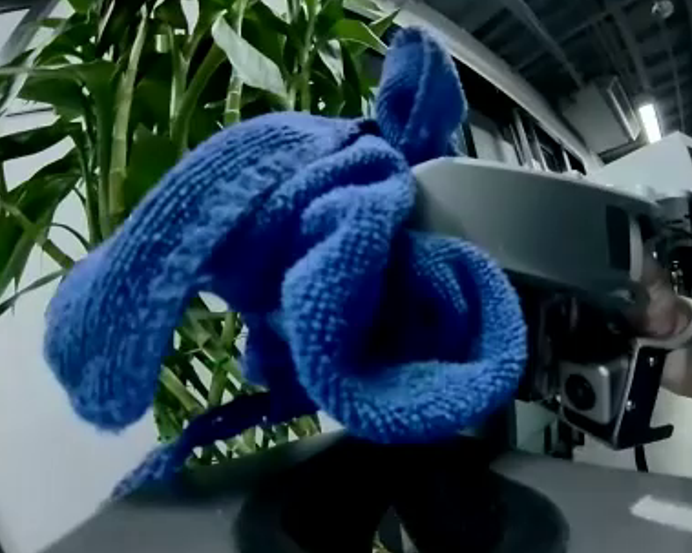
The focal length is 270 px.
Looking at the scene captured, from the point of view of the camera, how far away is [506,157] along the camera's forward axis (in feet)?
5.233

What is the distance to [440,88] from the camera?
0.080 meters

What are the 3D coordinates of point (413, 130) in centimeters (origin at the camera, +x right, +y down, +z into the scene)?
(2.2, -5.1, 8.7)

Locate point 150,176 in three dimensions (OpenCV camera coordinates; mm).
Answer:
(-152, -78, 191)

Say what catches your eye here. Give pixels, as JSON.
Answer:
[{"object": "cloth", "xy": [333, 289]}]

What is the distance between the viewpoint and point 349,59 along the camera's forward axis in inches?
14.31

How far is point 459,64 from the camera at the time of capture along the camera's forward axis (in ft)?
4.674

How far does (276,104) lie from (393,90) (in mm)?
296

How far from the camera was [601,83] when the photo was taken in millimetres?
1748

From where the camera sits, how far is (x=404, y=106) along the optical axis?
0.089 meters

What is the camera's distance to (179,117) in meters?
0.218

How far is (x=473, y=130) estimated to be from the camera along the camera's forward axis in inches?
58.78
